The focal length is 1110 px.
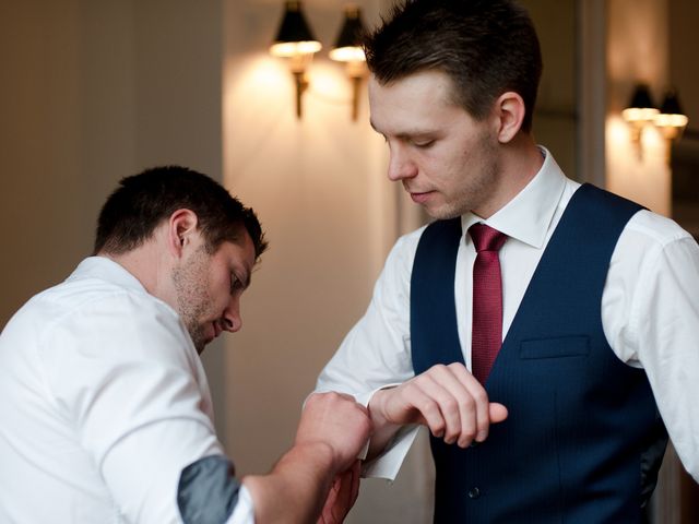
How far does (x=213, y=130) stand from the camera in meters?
4.03

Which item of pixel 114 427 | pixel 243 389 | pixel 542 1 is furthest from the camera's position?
pixel 542 1

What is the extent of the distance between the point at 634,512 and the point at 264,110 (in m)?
2.68

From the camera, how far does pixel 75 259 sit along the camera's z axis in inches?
165

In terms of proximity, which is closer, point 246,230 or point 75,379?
point 75,379

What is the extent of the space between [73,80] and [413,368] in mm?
2653

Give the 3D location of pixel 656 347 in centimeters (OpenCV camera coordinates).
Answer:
(46, 13, 167)

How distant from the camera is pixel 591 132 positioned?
5.93 meters

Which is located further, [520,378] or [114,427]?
[520,378]

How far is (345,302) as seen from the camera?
4.49m

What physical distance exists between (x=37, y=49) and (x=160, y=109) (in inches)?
19.3

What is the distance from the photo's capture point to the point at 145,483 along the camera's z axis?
4.11ft

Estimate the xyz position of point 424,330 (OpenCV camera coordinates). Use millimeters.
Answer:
(130, 119, 1936)

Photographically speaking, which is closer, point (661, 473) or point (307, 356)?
point (307, 356)

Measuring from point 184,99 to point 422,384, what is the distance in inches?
109

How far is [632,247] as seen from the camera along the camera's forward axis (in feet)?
5.69

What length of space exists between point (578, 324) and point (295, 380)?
2.63 m

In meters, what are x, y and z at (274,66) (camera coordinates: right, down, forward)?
(-0.28, -0.73, 4.17)

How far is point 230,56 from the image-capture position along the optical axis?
4008 mm

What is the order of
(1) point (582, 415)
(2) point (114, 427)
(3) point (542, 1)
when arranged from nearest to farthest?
(2) point (114, 427) < (1) point (582, 415) < (3) point (542, 1)

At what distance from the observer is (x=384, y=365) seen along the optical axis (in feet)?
6.53

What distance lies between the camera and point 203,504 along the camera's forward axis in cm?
126

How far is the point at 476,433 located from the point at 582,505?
13.2 inches
